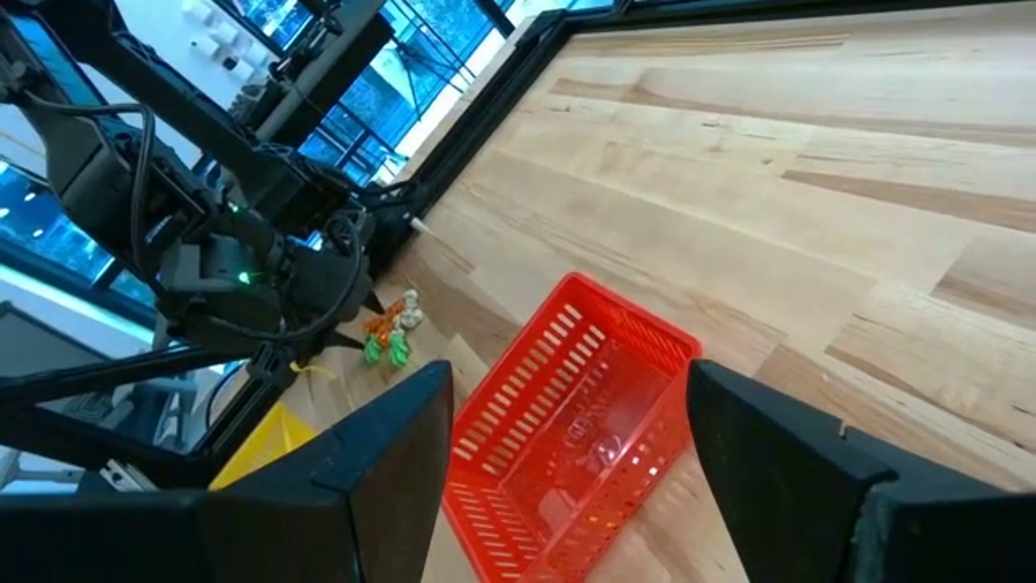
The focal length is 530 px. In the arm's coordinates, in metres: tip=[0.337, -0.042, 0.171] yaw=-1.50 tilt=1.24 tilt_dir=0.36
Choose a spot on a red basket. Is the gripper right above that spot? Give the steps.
Red basket: pixel (632, 316)
Spot straight below the gripper: (842, 578)
Gap right in the image ~ -0.043 m
Gap up in the image ~ 0.125 m
Image right, in the arm's axes = (cos(yaw), sin(yaw)) = (cos(-1.50), sin(-1.50)) = (0.071, -0.997)
Image up, in the arm's axes = (-sin(yaw), cos(yaw)) = (0.997, 0.071)
Move = gap right * image right + gap up * image up = -0.043 * (0.071, -0.997) + 0.125 * (0.997, 0.071) = (0.122, 0.052) m
New position = tip + move = (0.337, -0.042) + (0.122, 0.052) = (0.459, 0.010) m
Length of the move = sqrt(0.122**2 + 0.052**2) = 0.133 m
Lined up (within 0.02 m)? 0.133 >= 0.02, so no
